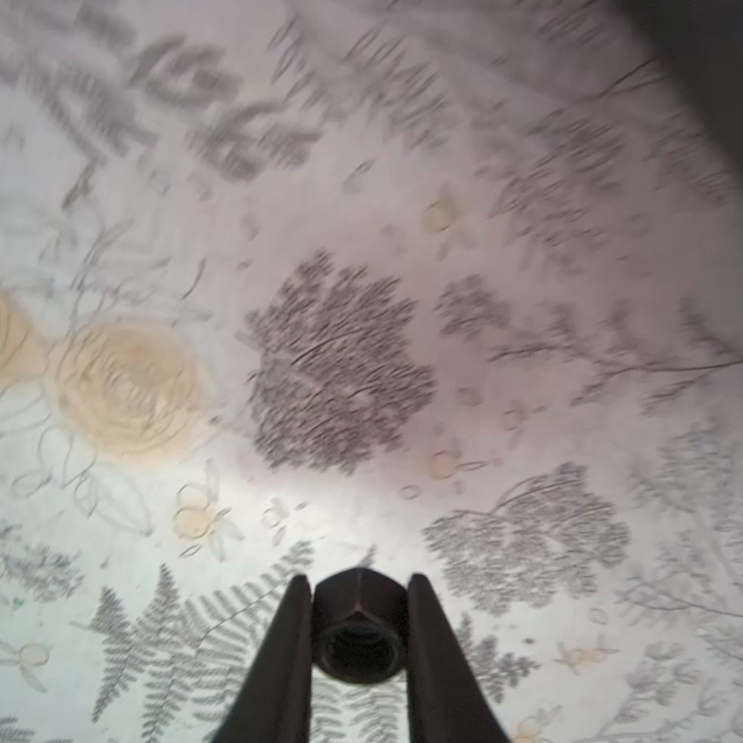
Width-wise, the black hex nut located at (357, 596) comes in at 18 millimetres.
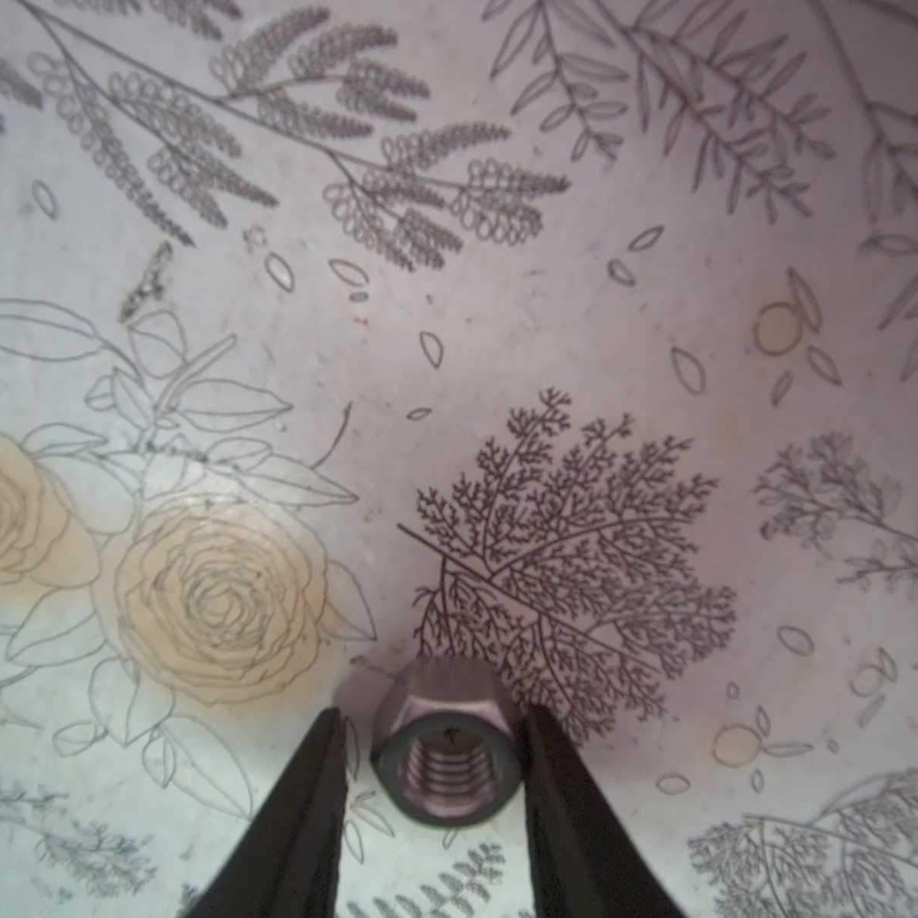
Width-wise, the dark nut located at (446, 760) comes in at 24 millimetres.
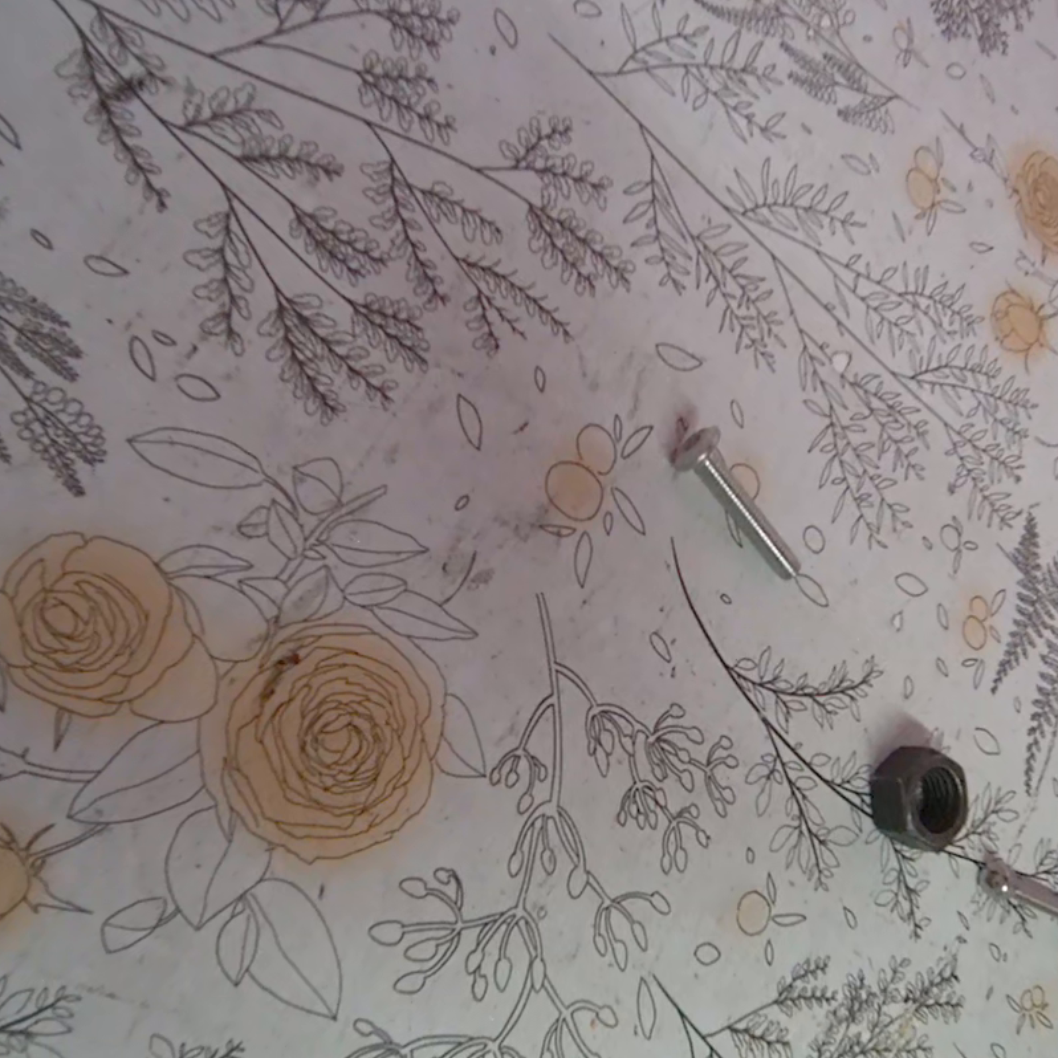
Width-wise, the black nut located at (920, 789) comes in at 24 millimetres.
